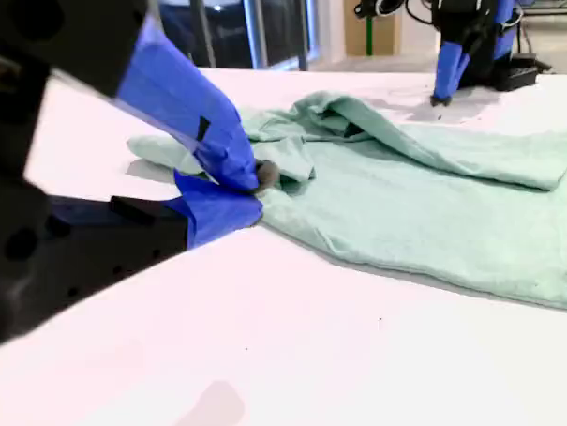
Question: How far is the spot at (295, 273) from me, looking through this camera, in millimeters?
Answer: Looks like 201 mm.

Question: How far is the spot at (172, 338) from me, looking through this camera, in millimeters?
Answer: Approximately 169 mm.

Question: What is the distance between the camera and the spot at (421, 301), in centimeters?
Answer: The spot at (421, 301) sits about 17.9 cm away.

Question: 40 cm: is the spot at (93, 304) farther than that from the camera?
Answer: no

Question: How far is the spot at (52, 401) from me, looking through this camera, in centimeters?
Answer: 14.8 cm from the camera.

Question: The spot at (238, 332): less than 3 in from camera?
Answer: no

